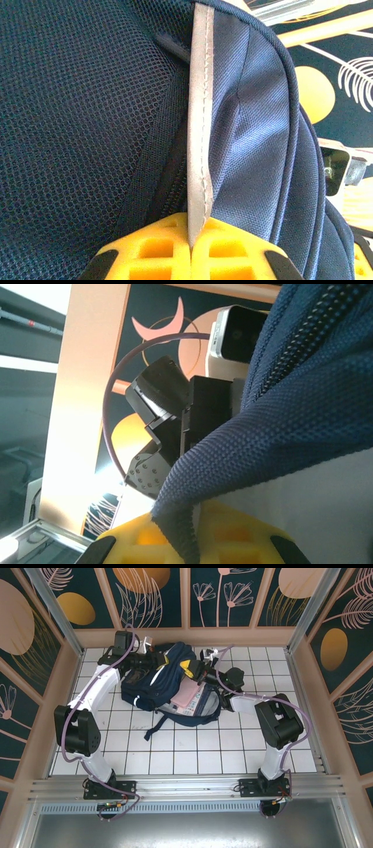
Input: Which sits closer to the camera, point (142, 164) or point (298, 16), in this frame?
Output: Point (142, 164) is in front.
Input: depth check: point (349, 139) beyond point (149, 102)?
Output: Yes
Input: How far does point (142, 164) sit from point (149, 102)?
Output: I'd say 2.8cm.
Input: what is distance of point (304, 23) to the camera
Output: It's 65.5cm away.
